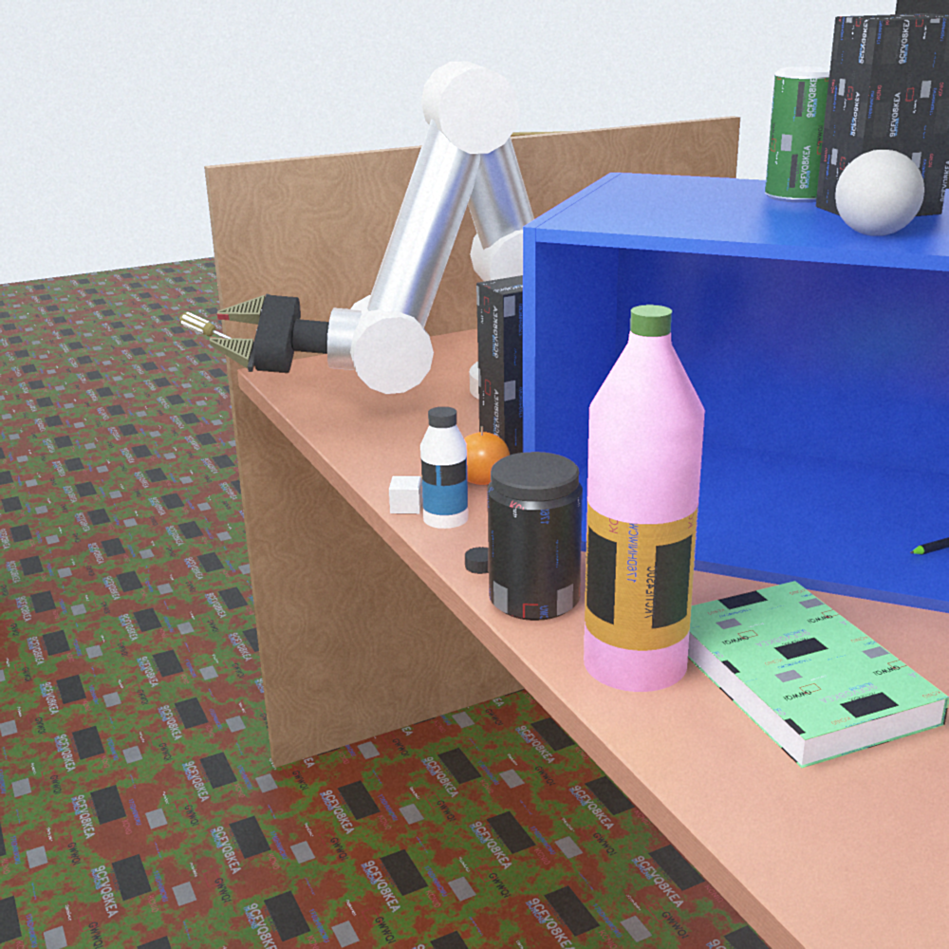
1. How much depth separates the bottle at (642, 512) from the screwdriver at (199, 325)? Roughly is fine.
23 inches
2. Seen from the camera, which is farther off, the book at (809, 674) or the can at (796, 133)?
The can
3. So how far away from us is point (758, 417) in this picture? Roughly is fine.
53 inches
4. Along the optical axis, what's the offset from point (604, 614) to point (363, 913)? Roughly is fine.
30 inches
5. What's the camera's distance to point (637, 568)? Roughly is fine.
35 inches
